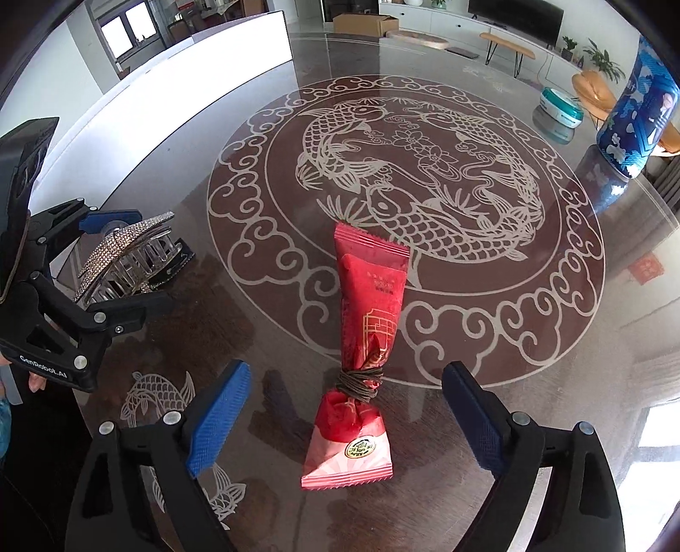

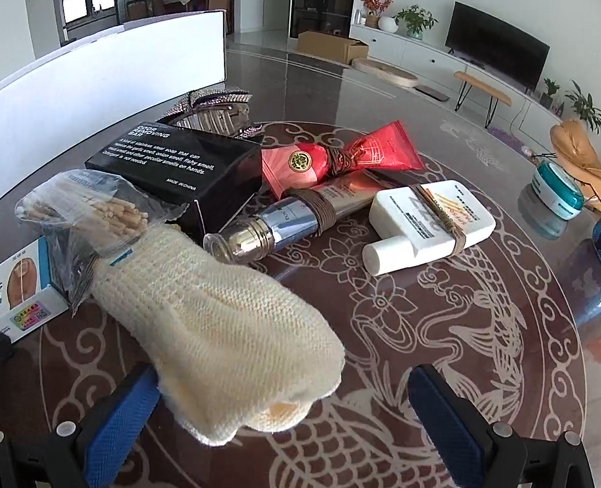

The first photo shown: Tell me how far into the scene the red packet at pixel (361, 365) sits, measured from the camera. 10.9 centimetres
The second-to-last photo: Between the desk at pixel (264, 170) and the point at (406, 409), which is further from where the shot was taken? The desk at pixel (264, 170)
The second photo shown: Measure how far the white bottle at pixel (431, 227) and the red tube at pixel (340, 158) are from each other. 7.2 centimetres
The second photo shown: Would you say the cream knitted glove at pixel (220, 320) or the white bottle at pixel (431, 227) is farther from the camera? The white bottle
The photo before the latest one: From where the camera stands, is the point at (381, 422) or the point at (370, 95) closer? The point at (381, 422)
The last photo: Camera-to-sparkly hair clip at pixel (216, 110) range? 17.0 centimetres
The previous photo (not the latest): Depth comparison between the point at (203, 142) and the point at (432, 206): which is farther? The point at (203, 142)
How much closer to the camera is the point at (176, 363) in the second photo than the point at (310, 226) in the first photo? 8.7 centimetres
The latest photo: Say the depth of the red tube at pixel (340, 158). 18.6 centimetres
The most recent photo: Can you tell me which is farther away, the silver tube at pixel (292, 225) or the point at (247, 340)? The silver tube at pixel (292, 225)
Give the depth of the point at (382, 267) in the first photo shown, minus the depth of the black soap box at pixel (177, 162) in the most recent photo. -2.2 centimetres
